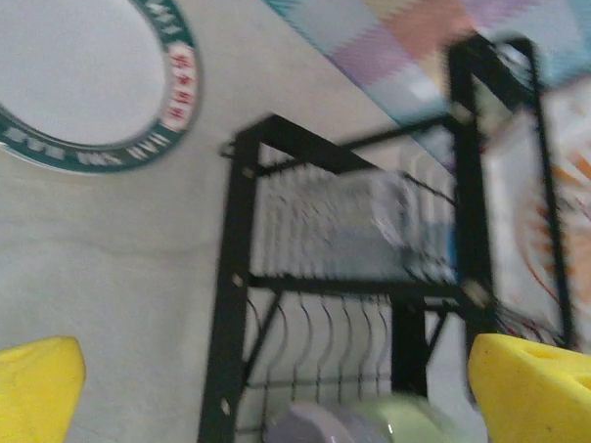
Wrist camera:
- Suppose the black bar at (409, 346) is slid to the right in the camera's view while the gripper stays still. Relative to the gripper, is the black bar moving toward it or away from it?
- away from it
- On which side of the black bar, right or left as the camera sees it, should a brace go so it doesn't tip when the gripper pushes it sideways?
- right
